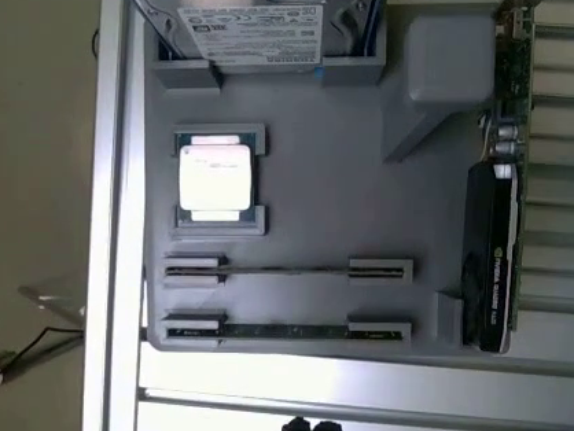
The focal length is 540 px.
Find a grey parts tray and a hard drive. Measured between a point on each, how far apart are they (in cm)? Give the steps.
Grey parts tray: pixel (305, 286), depth: about 32.5 cm
Hard drive: pixel (247, 13), depth: about 22.8 cm
Difference in the image plane: about 11.9 cm
Depth difference = 32.5 - 22.8 = 9.7 cm
Distance = sqrt(difference in the image plane^2 + depth difference^2) = sqrt(11.9^2 + 9.7^2) = 15.4 cm
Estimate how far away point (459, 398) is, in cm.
33.4
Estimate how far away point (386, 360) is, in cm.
33.4
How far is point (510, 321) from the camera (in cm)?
25.0
